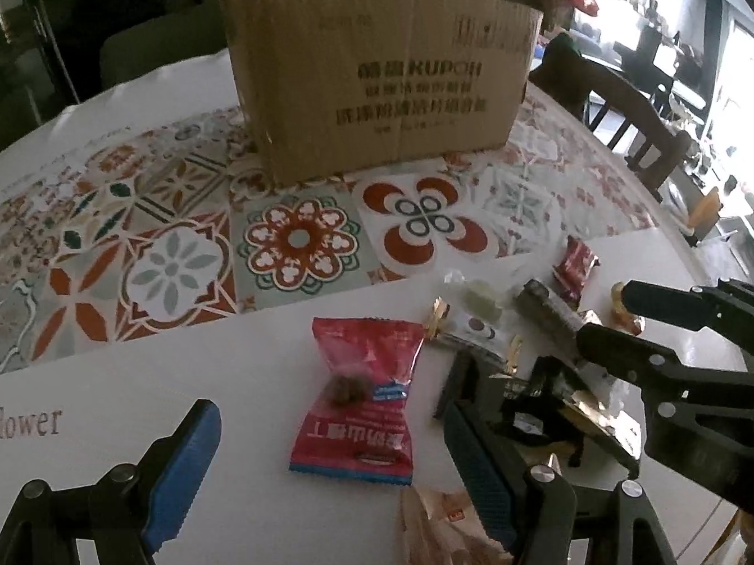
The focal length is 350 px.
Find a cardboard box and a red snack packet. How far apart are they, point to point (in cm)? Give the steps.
Cardboard box: at (359, 72), depth ≈ 17.9 cm
Red snack packet: at (362, 440), depth ≈ 14.7 cm
Offset in the image plane ≈ 20.8 cm
Depth offset = 17.9 − 14.7 = 3.2 cm
Straight-line distance = √(offset in the image plane² + depth offset²) = √(20.8² + 3.2²) = 21.0 cm
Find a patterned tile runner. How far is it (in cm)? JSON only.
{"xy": [168, 231], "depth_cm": 23.4}
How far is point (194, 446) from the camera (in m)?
0.090
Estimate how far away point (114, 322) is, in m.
0.197
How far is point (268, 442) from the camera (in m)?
0.159
